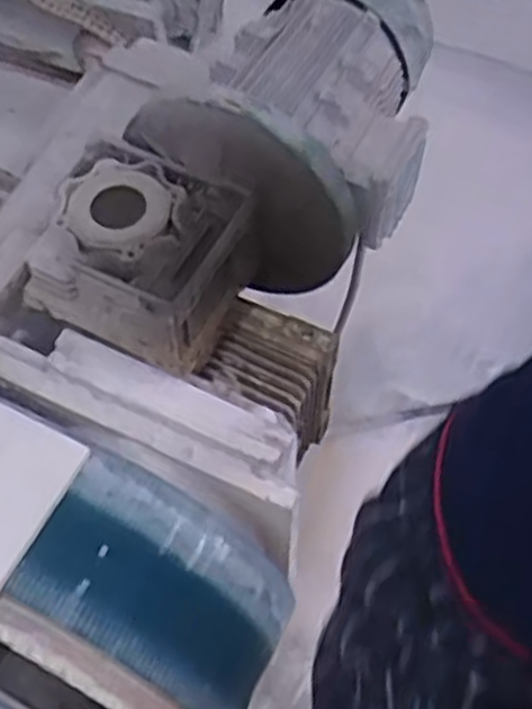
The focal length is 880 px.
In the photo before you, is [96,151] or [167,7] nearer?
[96,151]

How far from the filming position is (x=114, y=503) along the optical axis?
0.592 m

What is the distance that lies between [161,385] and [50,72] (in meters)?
1.037

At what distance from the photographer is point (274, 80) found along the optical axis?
0.651 meters

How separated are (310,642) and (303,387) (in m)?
0.689

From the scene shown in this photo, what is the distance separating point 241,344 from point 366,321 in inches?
32.63

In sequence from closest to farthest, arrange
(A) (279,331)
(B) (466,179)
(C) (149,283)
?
(C) (149,283) < (A) (279,331) < (B) (466,179)

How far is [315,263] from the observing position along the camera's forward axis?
668mm

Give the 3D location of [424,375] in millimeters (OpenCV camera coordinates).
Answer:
(267, 34, 1509)

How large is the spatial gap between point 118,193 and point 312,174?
0.452 ft

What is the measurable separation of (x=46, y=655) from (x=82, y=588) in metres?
0.045

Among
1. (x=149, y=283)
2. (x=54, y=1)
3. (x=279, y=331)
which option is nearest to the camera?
(x=149, y=283)

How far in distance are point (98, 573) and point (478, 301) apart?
114.7 cm

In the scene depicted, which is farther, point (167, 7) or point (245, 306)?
point (167, 7)

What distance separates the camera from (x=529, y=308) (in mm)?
1579

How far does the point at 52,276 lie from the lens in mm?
632

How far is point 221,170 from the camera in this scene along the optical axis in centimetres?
62.2

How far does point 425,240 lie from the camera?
1.617 meters

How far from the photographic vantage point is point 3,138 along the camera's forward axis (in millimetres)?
1577

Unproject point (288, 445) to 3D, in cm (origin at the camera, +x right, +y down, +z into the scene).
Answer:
(1.6, 6.5, 63.7)

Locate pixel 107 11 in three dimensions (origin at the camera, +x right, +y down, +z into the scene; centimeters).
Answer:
(-25.1, -54.3, 137.2)

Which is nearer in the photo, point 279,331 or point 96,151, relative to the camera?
point 96,151

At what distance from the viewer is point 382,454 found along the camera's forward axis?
1411 millimetres
